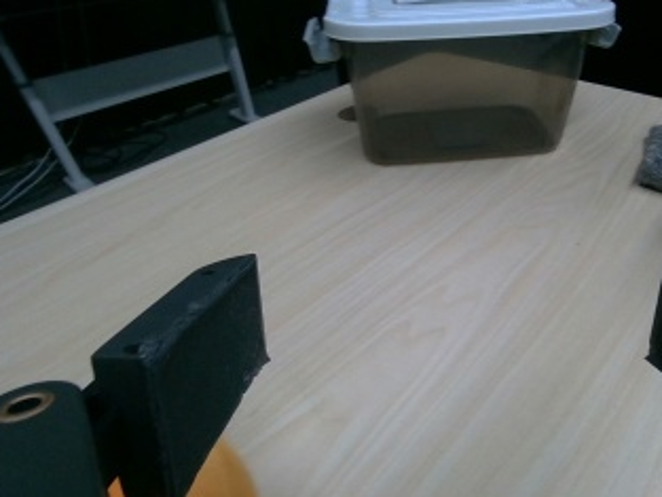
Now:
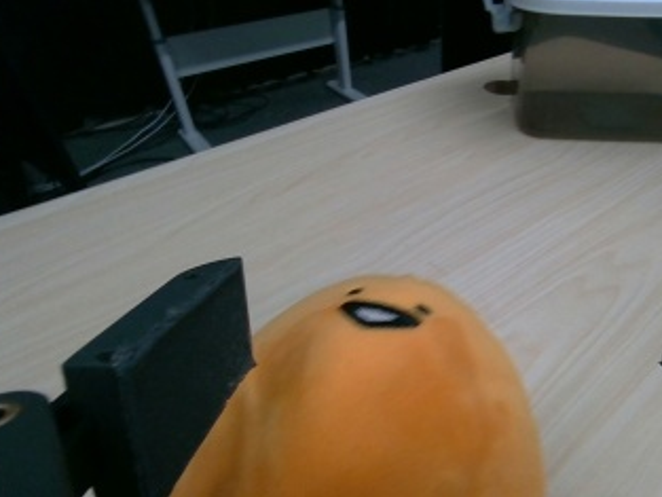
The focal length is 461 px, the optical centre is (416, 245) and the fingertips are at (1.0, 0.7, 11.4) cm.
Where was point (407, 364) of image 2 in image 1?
out of view
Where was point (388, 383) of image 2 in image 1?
out of view
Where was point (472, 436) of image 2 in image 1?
out of view
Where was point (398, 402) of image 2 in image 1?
out of view
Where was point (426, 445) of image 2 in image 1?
out of view
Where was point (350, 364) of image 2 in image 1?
out of view
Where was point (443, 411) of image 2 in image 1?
out of view
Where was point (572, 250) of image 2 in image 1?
[402, 290]
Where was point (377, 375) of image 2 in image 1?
out of view
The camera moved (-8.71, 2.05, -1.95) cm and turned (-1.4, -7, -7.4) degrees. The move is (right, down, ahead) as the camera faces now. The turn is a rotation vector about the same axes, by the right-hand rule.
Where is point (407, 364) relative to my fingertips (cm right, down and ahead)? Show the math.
Same point in image 1: out of view, so can't triangulate
Depth by eye ~ 13.5 cm
Right of the camera = (x - centre x) * depth / focal length = (407 - 416) * 13.5 / 461 = -0.3 cm
Down from the camera = (y - centre y) * depth / focal length = (364 - 245) * 13.5 / 461 = 3.5 cm
Offset = (right, down, depth) - fingertips = (-0.3, 3.5, 13.5) - (1.0, 0.7, 11.4) = (-1.3, 2.8, 2.1) cm
Is that point where the fingertips would close? no
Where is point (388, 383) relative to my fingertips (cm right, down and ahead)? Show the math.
Same point in image 1: out of view, so can't triangulate
Depth by eye ~ 13.0 cm
Right of the camera = (x - centre x) * depth / focal length = (388 - 416) * 13.0 / 461 = -0.8 cm
Down from the camera = (y - centre y) * depth / focal length = (383 - 245) * 13.0 / 461 = 3.9 cm
Offset = (right, down, depth) - fingertips = (-0.8, 3.9, 13.0) - (1.0, 0.7, 11.4) = (-1.8, 3.2, 1.6) cm
Is that point where the fingertips would close? no
